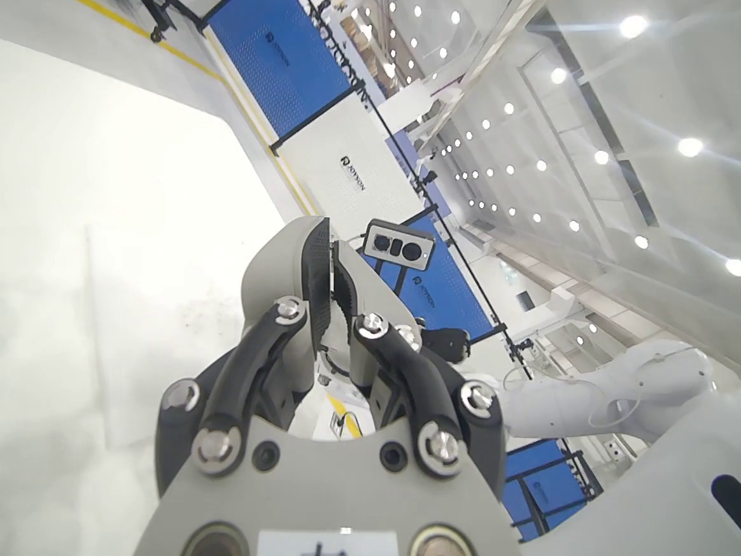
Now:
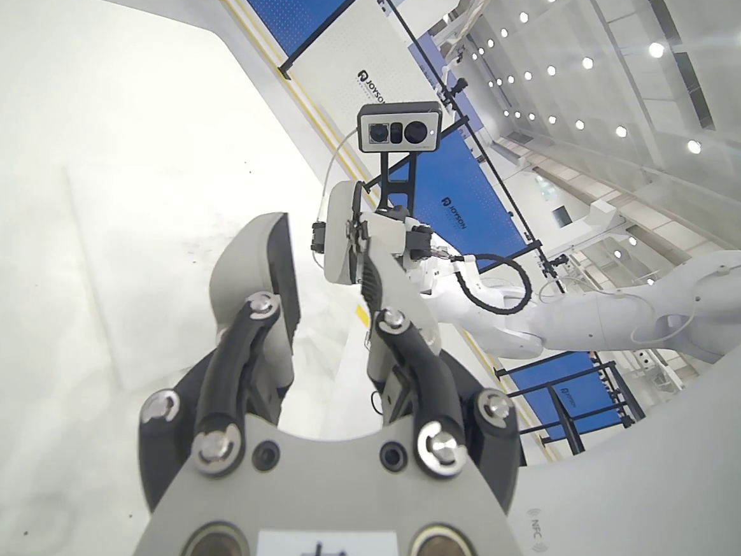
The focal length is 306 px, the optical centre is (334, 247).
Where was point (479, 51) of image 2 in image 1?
[447, 148]
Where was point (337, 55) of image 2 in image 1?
[324, 141]
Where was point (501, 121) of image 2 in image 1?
[467, 209]
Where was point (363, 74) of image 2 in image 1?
[345, 159]
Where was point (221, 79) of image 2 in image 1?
[226, 161]
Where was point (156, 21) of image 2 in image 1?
[178, 109]
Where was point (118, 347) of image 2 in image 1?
[112, 403]
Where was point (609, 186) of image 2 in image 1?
[567, 274]
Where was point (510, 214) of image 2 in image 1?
[477, 296]
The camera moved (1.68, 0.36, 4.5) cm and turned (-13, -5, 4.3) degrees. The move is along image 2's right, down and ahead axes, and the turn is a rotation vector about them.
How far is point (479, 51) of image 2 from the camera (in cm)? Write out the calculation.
Match in image 1: (447, 148)
Lens distortion: small
Corrected for the turn = (447, 148) rotated by (13, 5, -4.3) degrees = (482, 47)
Disparity in y = 47 - 51 = -4 px, too small to triangulate
Depth by eye ≈ 555.1 cm
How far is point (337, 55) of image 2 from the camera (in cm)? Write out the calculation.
Match in image 1: (324, 141)
Lens distortion: small
Corrected for the turn = (324, 141) rotated by (13, 5, -4.3) degrees = (340, 55)
Disparity in x = 340 - 337 = 3 px, too small to triangulate
Depth by eye ≈ 280.5 cm
